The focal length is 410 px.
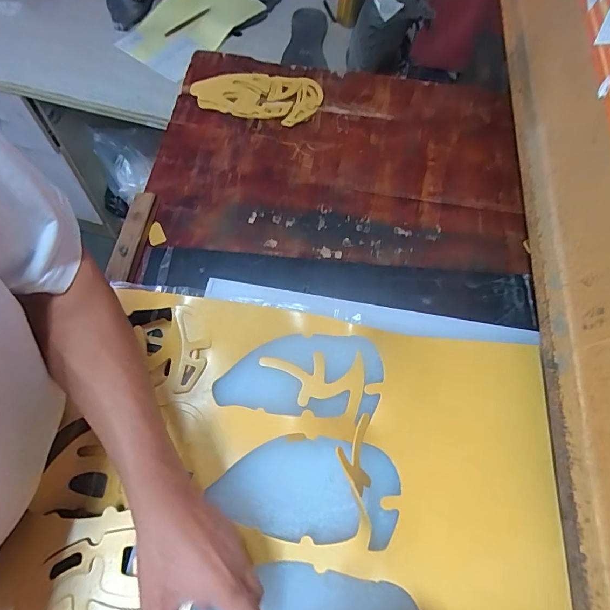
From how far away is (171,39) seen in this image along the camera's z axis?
1011 mm

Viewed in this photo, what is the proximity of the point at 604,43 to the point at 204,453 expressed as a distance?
70.3cm

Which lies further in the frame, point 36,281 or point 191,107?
point 191,107

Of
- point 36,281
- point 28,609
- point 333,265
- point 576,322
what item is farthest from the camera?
point 333,265

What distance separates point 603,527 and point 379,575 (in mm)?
230

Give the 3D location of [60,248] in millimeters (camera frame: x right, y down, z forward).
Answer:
(-204, -47, 334)

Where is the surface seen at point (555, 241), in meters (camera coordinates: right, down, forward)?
(0.324, -0.083, 0.542)

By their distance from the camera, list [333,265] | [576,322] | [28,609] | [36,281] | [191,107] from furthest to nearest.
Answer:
[191,107] → [333,265] → [576,322] → [28,609] → [36,281]

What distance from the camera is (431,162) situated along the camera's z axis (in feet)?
2.328

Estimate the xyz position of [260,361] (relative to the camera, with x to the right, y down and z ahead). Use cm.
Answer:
(-5.8, 7.3, 52.5)

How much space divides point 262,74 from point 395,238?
41.8cm

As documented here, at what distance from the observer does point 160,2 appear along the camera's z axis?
104.4 cm

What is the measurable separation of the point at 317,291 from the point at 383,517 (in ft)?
0.944

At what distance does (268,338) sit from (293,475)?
0.172m

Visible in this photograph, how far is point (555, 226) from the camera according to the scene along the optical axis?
0.551 metres

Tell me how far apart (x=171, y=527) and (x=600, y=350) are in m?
0.469

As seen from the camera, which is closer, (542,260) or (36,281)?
(36,281)

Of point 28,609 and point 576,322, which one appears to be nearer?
point 28,609

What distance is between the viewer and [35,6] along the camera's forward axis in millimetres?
1057

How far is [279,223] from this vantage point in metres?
0.654

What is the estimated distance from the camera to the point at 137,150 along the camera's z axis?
121.7 cm

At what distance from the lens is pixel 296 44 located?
1048 mm

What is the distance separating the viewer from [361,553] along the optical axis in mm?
422
